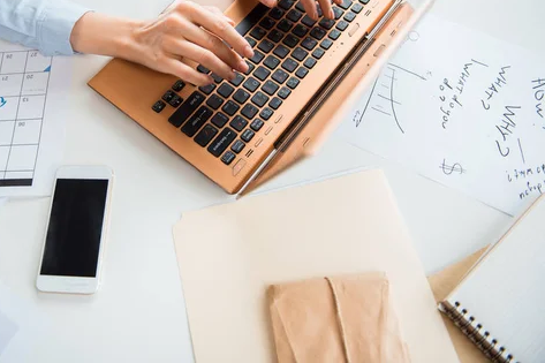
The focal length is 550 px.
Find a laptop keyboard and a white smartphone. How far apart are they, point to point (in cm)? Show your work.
Laptop keyboard: pixel (266, 74), depth ≈ 65.4 cm
White smartphone: pixel (76, 231), depth ≈ 61.7 cm
Difference across the image ≈ 28.1 cm
Depth difference = 65.4 - 61.7 = 3.7 cm
Straight-line distance = √(difference across the image² + depth difference²) = √(28.1² + 3.7²) = 28.3 cm
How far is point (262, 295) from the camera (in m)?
0.569
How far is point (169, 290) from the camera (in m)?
0.587
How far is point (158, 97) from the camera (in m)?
0.663
